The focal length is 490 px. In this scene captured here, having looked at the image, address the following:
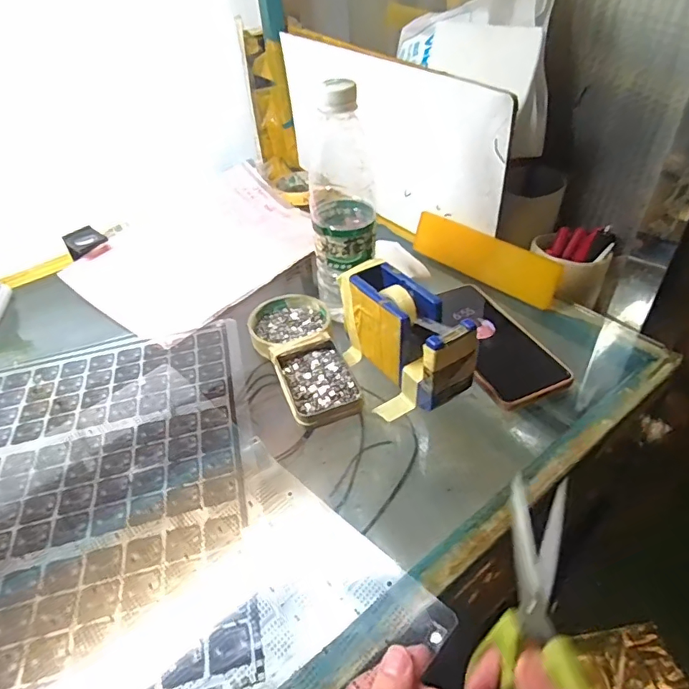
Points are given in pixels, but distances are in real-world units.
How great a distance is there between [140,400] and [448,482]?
0.345 m

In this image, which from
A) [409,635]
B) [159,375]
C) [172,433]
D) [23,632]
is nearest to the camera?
[409,635]

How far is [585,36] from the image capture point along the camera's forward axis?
507mm

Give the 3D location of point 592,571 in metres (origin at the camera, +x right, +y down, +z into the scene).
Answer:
(0.614, 0.561, 1.203)

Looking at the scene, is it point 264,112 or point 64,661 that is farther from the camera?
point 264,112

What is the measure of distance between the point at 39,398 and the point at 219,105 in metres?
0.507

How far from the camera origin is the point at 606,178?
54.8 cm

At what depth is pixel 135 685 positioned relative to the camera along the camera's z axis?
0.922 ft

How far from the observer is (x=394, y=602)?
0.971ft

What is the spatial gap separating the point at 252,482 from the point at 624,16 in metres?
0.552

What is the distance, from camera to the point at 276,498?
36.7 centimetres

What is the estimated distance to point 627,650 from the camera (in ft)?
3.177

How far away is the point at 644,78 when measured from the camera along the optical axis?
1.532ft

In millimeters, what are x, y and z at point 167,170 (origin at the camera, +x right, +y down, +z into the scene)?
(-281, -277, 775)

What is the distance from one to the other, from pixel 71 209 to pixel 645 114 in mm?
761

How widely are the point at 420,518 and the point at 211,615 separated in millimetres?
285

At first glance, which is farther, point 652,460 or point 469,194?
point 652,460

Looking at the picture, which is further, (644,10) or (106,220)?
(106,220)

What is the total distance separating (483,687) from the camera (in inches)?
10.56

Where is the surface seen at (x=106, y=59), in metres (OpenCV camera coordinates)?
(-0.341, -0.408, 0.697)

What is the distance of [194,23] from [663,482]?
130.7 cm

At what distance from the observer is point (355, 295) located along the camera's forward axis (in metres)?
0.440

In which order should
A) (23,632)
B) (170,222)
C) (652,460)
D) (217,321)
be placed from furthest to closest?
(652,460) > (170,222) > (217,321) > (23,632)
